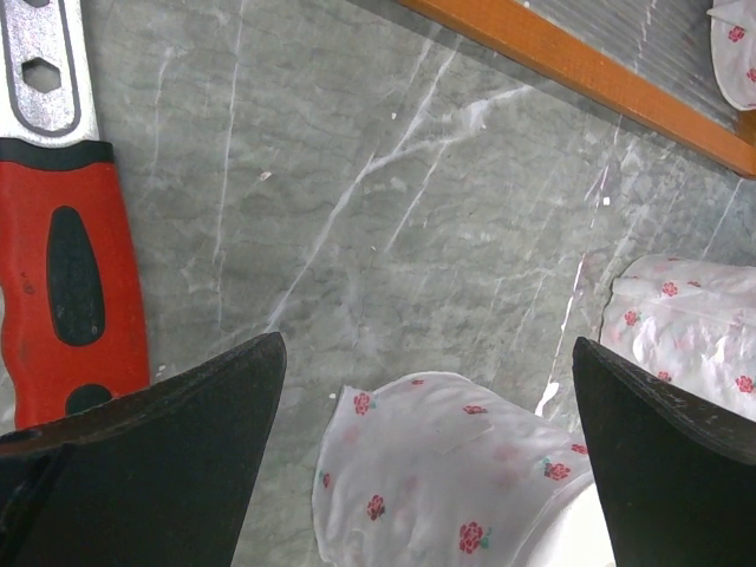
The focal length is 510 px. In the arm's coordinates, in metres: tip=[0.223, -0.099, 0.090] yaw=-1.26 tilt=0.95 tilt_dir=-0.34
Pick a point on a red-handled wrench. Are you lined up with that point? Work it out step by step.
Red-handled wrench: pixel (64, 260)
Spot straight below the gripper: (305, 299)
Error right in the picture ~ -0.079 m
Error up in the picture ~ 0.024 m
Picture right, in the arm's axes = (cos(yaw), sin(yaw)) = (cos(-1.26), sin(-1.26)) = (0.306, -0.952)
Picture up, in the arm's axes = (-sin(yaw), cos(yaw)) = (0.952, 0.306)
Move = error right * picture right + error up * picture up = -0.079 * (0.306, -0.952) + 0.024 * (0.952, 0.306) = (-0.001, 0.083) m
Target = tip + move = (0.223, -0.099) + (-0.001, 0.083) = (0.222, -0.016) m
Length of the move = sqrt((-0.001)**2 + 0.083**2) = 0.083 m
Lined up (within 0.02 m)? 0.083 >= 0.02, so no
